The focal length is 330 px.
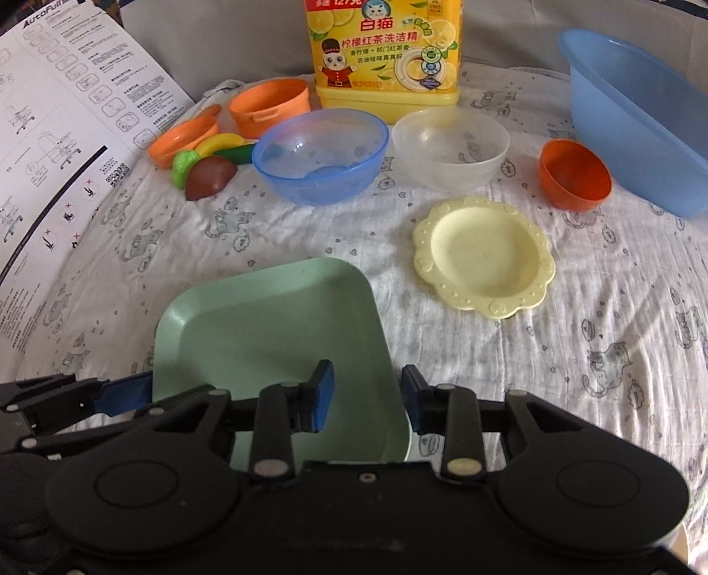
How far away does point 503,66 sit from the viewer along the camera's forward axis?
0.321 meters

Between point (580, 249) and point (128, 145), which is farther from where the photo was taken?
point (128, 145)

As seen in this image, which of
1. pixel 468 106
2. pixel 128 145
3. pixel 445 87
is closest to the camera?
pixel 445 87

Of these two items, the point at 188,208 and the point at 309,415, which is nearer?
the point at 309,415

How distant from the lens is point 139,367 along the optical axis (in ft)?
0.605

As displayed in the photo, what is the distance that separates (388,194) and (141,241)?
0.228m

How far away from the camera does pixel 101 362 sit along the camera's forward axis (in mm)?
189

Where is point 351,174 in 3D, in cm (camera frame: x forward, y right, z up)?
(20.5, -1.0, 7.7)

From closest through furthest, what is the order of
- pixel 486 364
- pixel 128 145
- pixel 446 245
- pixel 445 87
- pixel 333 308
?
pixel 486 364 < pixel 333 308 < pixel 446 245 < pixel 445 87 < pixel 128 145

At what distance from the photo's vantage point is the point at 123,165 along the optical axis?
369 mm

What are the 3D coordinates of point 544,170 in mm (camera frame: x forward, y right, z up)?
(208, 133, 91)

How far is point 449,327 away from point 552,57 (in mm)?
386

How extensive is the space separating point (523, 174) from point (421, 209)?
0.104m

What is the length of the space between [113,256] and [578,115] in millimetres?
485

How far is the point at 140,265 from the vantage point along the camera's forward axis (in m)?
0.236

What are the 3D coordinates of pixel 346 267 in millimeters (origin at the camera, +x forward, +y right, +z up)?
(194, -12, 15)

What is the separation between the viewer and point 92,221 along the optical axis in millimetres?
303

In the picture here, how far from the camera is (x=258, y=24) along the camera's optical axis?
35.1 centimetres

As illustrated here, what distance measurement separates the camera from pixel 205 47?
39.3cm

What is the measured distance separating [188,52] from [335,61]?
382 millimetres

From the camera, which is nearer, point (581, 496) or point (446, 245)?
point (581, 496)

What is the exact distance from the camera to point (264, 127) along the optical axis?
0.291 m

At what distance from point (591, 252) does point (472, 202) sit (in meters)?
0.100
